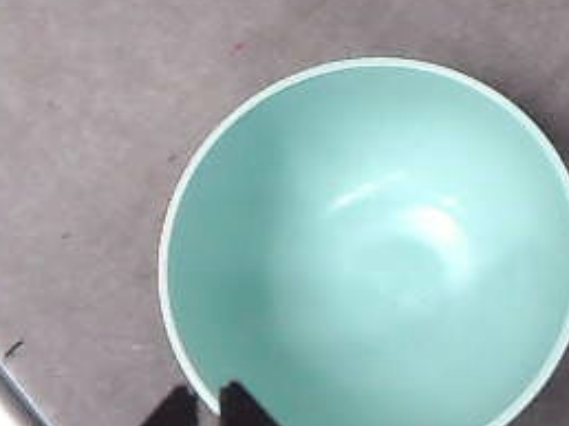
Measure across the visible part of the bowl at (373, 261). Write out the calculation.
True size ≈ 12.0 cm
Edges: (191, 162), (560, 361)
Apparent size = sqrt((560 - 191)^2 + (361 - 162)^2) = 419 px
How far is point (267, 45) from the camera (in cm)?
37.4
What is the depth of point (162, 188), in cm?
36.9
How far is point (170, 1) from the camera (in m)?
0.394
